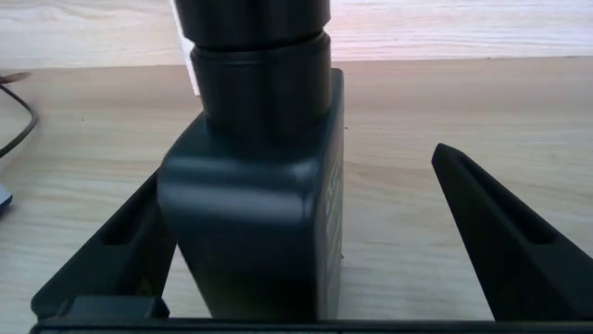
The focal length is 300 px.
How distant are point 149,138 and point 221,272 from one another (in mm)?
235

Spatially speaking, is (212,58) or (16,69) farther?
(16,69)

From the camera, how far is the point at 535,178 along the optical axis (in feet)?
0.65

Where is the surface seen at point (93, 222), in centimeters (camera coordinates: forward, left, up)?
(19.6, 13.2, -3.6)

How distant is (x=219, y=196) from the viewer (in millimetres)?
61

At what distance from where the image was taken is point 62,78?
424mm

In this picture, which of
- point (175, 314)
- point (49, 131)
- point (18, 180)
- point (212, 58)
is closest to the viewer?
point (212, 58)

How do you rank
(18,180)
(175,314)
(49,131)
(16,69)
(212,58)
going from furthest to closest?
1. (16,69)
2. (49,131)
3. (18,180)
4. (175,314)
5. (212,58)

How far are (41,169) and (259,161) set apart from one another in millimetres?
275

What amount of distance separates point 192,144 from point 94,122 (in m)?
0.30

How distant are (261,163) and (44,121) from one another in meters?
0.37

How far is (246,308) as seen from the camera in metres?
0.08

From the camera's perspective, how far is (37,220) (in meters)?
0.20

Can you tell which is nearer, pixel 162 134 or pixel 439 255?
pixel 439 255

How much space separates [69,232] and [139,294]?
15.5cm

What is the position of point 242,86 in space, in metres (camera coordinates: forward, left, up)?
(0.062, 0.011, 0.016)

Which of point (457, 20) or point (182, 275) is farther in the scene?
point (457, 20)

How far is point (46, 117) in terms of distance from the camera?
12.89 inches

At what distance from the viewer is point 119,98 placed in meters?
0.35

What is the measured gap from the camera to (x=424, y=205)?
0.608 feet

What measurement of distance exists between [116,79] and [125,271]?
0.41 m

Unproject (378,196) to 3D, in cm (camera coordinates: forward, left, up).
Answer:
(19.4, -5.2, -1.9)

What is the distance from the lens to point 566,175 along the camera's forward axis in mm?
196
